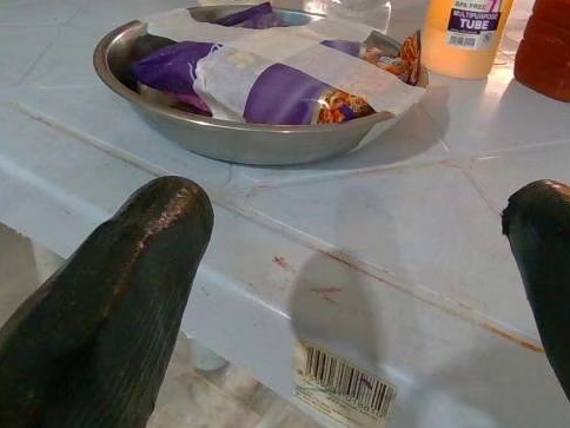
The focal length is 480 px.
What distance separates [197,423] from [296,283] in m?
0.856

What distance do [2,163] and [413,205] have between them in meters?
0.177

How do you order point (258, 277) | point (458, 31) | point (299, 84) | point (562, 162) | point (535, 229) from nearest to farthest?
1. point (535, 229)
2. point (258, 277)
3. point (299, 84)
4. point (562, 162)
5. point (458, 31)

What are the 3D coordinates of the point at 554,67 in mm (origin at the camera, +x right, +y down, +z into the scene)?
(178, -96, 300)

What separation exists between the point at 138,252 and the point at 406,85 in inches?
7.09

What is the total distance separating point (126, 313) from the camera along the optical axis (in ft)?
0.219

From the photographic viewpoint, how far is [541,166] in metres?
0.234

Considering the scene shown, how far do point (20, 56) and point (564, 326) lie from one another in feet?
1.084

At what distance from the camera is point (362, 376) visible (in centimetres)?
14.9

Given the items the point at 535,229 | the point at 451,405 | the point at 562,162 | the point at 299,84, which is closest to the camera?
the point at 535,229

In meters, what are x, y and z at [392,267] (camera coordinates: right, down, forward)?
(0.039, 0.019, 0.171)

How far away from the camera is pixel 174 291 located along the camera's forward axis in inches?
3.26

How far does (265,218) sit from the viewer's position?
0.188 m

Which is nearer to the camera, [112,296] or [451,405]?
[112,296]

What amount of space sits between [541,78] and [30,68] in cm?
32.5

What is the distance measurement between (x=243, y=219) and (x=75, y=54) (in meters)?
0.201

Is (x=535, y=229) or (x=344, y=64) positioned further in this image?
(x=344, y=64)

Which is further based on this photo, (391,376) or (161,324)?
(391,376)

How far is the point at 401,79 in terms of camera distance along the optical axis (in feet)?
0.737

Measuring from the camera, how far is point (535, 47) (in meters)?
0.309

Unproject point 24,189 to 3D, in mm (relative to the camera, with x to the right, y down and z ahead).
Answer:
(-109, -11, 209)

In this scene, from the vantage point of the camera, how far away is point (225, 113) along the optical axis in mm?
214

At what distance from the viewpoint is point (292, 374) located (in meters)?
0.165
